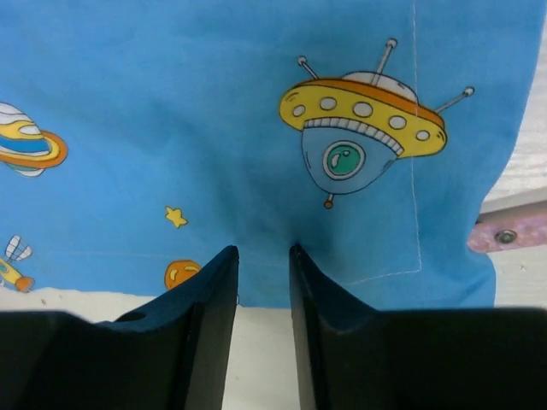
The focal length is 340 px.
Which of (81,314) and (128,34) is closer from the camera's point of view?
(128,34)

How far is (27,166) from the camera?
0.171 metres

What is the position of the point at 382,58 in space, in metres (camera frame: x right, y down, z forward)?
(0.032, -0.045, 0.101)

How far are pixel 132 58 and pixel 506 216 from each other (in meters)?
0.146

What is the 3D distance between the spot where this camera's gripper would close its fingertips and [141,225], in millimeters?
66

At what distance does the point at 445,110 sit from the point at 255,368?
181 millimetres

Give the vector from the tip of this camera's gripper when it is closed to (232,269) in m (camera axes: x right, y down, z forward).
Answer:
(-0.011, 0.005, -0.019)

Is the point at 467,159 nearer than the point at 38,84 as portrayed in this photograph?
Yes

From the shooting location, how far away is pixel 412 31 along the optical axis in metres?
0.095

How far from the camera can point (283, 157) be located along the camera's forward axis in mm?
128

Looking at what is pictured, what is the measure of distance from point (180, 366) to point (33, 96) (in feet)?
0.469

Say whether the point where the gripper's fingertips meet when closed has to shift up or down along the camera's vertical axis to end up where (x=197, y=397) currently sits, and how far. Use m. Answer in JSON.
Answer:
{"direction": "down", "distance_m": 0.024}

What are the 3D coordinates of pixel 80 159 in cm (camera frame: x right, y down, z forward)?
(-9.2, -2.3, 15.8)

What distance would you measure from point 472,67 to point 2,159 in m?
0.213

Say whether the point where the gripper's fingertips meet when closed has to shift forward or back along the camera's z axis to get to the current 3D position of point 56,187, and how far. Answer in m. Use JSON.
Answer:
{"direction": "forward", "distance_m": 0.024}

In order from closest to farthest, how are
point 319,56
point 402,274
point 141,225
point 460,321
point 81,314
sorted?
point 460,321
point 319,56
point 402,274
point 141,225
point 81,314

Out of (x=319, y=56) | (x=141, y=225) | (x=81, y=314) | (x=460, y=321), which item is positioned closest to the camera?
(x=460, y=321)

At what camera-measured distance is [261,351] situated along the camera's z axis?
199mm

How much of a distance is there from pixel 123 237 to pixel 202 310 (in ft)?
0.376

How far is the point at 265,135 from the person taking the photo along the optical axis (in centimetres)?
12.5

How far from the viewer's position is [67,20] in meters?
0.121

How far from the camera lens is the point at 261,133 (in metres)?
0.125

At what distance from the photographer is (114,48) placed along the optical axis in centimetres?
12.3

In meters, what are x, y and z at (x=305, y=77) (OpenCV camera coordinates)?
(0.010, -0.043, 0.110)

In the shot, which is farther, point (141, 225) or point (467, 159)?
point (141, 225)

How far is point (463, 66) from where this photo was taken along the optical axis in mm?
97

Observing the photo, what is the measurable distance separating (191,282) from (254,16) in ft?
0.274
